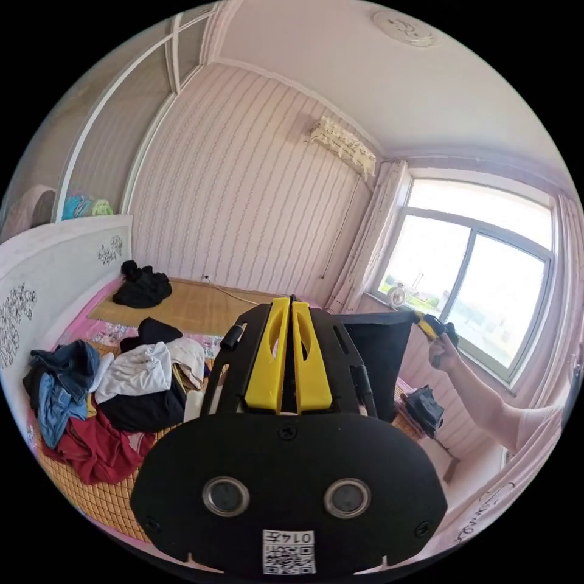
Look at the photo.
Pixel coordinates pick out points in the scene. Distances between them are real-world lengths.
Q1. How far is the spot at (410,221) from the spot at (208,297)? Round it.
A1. 2.9 m

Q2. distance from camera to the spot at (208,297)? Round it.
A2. 1.7 m

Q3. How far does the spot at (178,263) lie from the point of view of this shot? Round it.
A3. 1.7 m

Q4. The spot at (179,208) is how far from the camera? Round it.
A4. 1.5 m

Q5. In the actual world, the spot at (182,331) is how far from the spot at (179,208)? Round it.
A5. 1.4 m

